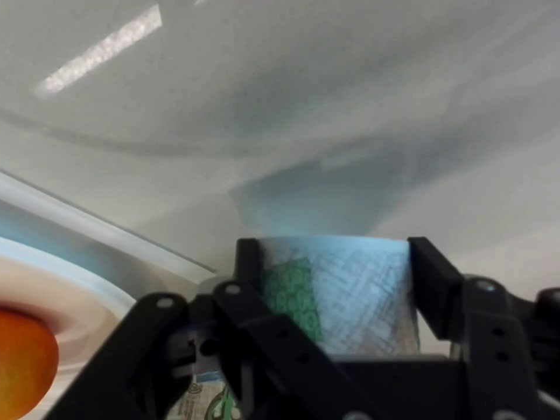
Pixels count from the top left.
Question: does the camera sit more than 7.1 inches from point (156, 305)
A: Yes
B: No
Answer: B

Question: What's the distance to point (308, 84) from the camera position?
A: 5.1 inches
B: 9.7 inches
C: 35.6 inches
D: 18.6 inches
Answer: A

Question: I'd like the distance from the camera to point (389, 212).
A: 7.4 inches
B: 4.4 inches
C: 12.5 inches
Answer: A

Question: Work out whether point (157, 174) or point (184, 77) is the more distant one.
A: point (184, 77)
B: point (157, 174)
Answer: B

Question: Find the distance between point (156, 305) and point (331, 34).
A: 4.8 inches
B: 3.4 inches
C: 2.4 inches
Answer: B

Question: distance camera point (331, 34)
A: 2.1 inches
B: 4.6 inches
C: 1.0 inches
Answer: B

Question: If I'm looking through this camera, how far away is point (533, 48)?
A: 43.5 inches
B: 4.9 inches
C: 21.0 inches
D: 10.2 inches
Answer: B

